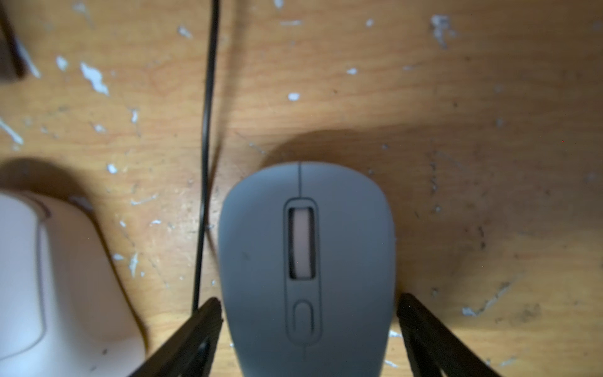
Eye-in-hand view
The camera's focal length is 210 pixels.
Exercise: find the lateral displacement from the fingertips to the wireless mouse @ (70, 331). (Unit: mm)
Left 95 mm.
